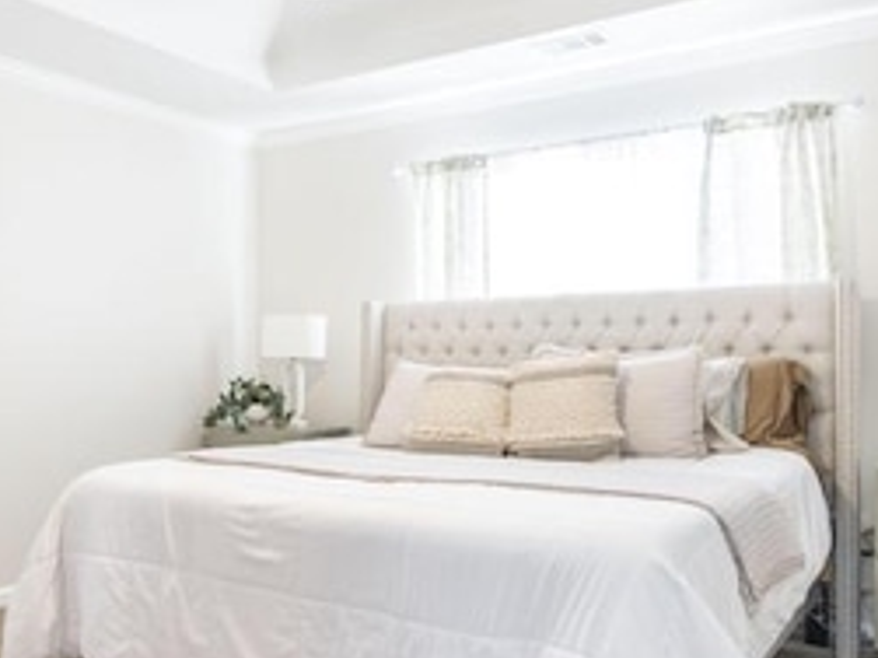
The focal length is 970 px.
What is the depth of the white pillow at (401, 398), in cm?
416.4
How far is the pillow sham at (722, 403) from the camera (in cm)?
370.4
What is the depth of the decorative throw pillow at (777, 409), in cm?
369.1
